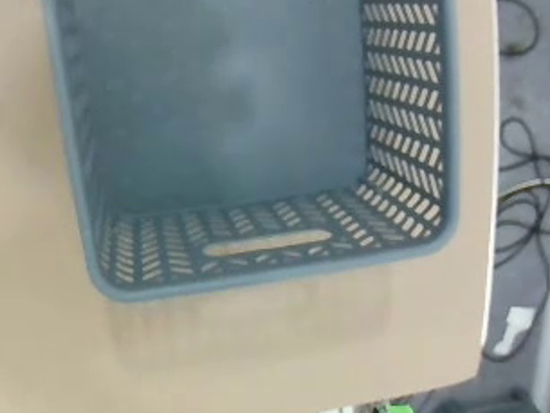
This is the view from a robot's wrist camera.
Of pixel column 107, row 266 and pixel column 136, row 24, the more distant from the viewpoint is pixel column 136, row 24.
Pixel column 359, row 278 appears at a camera distance of 21.1 inches.
The distance from the camera to pixel column 442, row 181 is 15.7 inches.
Of pixel column 513, row 406 and pixel column 309, row 67, the one farther from the camera is pixel column 513, row 406.
Relative to the camera, pixel column 157, row 266 sits at a depth of 15.4 inches.
